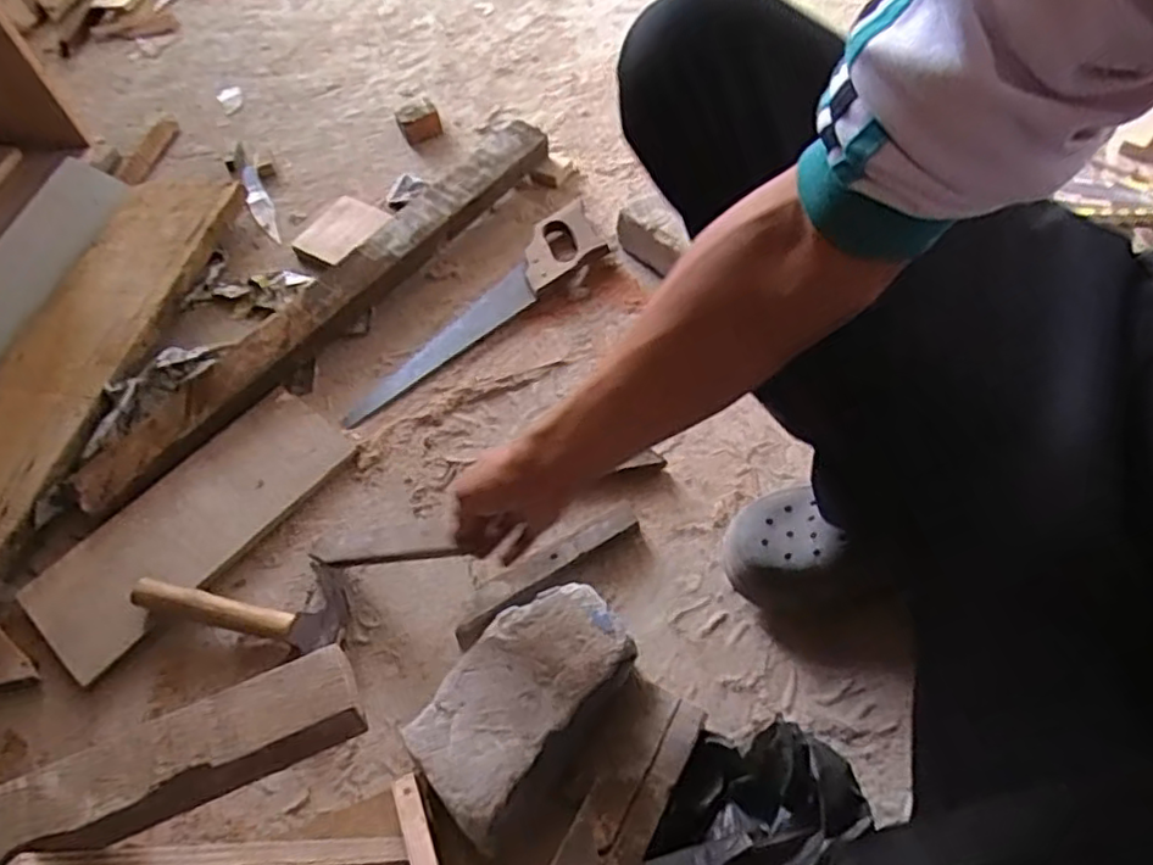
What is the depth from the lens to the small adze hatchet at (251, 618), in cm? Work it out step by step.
Edge pixels: (132, 603), (345, 585)
Physical span across the line of sight ≈ 21.2 cm
Span in pixels = √((345 - 132)² + (603 - 585)²) = 214 px
Focal length ≈ 770 px
Depth = focal length · physical span / span in pixels = 770 · 21.2 / 214 = 76.3 cm
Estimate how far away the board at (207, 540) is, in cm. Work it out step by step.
Edge pixels: (48, 648), (324, 415)
Physical span across the line of sight ≈ 39.1 cm
Span in pixels = √((324 - 48)² + (648 - 415)²) = 361 px
Depth = focal length · physical span / span in pixels = 770 · 39.1 / 361 = 83.4 cm
